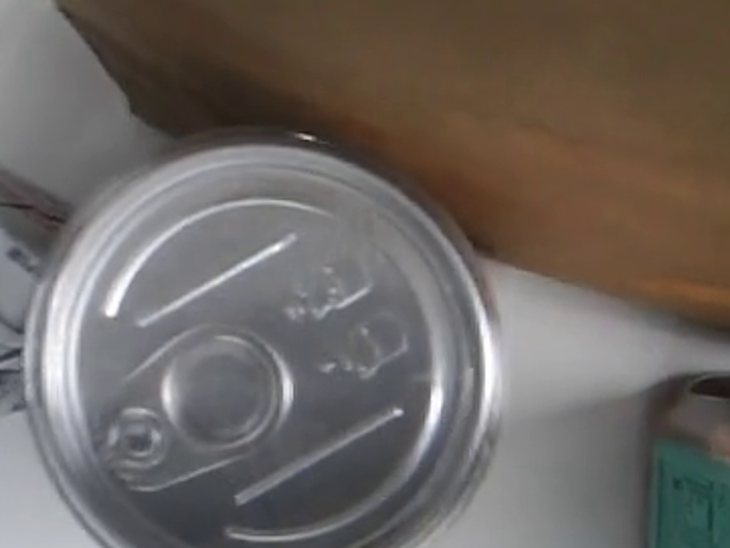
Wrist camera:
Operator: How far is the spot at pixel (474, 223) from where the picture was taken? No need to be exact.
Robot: 19 centimetres.
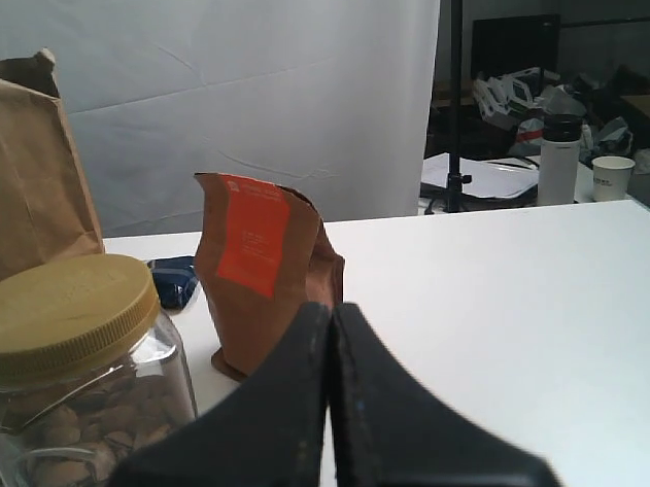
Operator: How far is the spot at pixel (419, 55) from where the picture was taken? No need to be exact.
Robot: 97 centimetres.
